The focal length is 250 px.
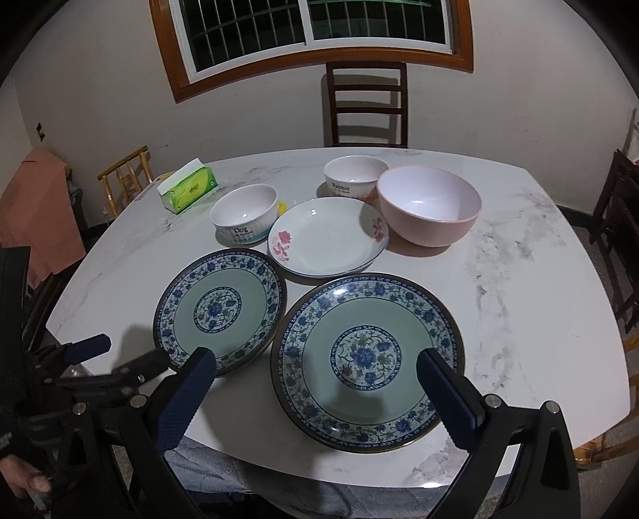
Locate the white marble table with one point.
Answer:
(539,300)

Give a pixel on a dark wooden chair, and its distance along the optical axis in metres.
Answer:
(368,104), 0.934 metres

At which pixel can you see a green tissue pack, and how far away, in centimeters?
[188,192], 50.0 centimeters

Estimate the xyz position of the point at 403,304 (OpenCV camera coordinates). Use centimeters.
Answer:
(10.0, 3.3, 26.6)

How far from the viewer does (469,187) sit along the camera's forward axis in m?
0.290

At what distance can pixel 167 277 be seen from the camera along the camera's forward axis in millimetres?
370

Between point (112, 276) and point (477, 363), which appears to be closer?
point (477, 363)

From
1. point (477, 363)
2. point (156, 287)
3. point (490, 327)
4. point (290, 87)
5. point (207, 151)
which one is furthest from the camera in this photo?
point (207, 151)

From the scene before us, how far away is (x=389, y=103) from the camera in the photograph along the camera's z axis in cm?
91.3

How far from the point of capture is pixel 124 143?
3.634 feet

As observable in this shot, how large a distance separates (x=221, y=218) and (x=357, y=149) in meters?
0.421

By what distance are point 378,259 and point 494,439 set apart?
295 millimetres

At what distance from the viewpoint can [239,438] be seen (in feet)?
0.661

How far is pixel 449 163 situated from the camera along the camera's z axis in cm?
50.3

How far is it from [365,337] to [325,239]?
0.565 feet

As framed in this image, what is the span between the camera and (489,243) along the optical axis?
0.319 metres

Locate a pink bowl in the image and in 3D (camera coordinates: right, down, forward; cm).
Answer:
(429, 210), at (19.0, -11.0, 36.6)

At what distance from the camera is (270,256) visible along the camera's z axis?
361 mm

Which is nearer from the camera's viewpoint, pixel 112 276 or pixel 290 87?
pixel 112 276

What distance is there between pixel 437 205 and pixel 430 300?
0.623ft

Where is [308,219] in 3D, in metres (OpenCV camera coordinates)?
(-0.012, -0.091, 0.389)
